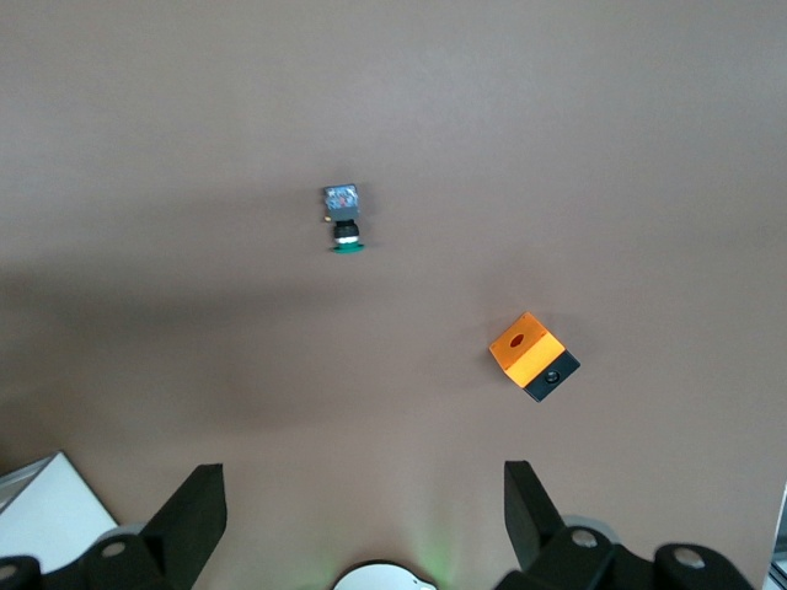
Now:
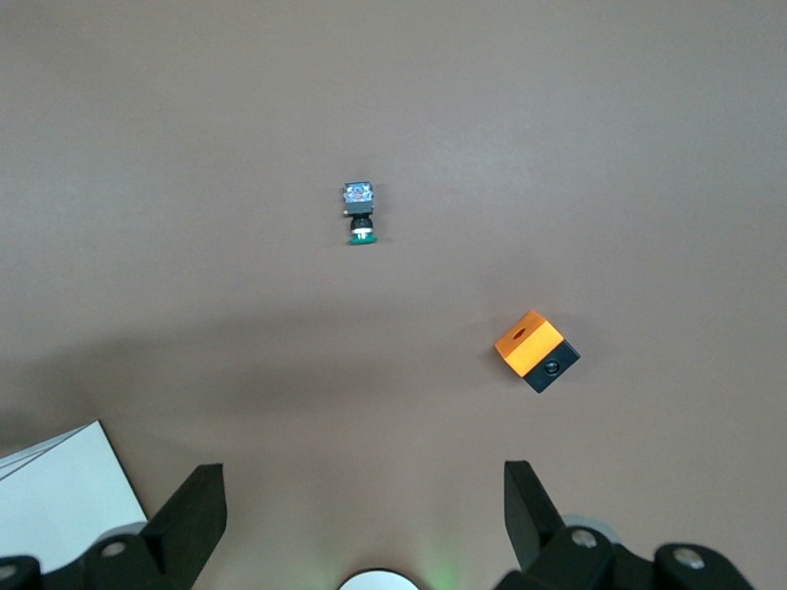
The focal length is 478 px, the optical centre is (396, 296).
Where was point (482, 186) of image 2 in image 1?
[478, 183]
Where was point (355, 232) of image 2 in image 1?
[340, 242]
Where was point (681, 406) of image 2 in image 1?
[666, 393]
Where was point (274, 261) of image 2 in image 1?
[248, 272]
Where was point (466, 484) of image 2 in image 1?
[459, 479]
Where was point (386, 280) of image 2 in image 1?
[375, 288]
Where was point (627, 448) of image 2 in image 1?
[613, 434]
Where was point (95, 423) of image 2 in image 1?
[59, 455]
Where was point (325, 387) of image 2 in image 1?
[312, 400]
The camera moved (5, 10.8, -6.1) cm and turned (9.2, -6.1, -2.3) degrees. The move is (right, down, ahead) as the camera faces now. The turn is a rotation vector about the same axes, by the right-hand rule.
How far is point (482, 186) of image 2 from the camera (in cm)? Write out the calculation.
Same point in image 1: (478, 183)
Lens distortion: small
With the camera's turn undone = (478, 183) rotated by (-9.2, 6.1, 2.3) degrees = (532, 264)
Shift in y = 264 - 186 = 78 px
Pixels from centre = 264 - 296 = -32 px
Depth = (focal length × move down - pixels from centre × move ahead) / shift = (478 × 10.8 - (-32) × (-6.1)) / 78 = (5162.4 - 195.2) / 78 = 4967.2 / 78 = 63.7 cm
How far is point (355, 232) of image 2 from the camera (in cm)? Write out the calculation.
Same point in image 1: (340, 242)
Lens distortion: small
With the camera's turn undone = (340, 242) rotated by (-9.2, 6.1, 2.3) degrees = (392, 318)
Shift in y = 318 - 232 = 86 px
Pixels from centre = 318 - 296 = 22 px
Depth = (focal length × move down - pixels from centre × move ahead) / shift = (478 × 10.8 - 22 × (-6.1)) / 86 = (5162.4 - (-134.2)) / 86 = 5296.6 / 86 = 61.6 cm
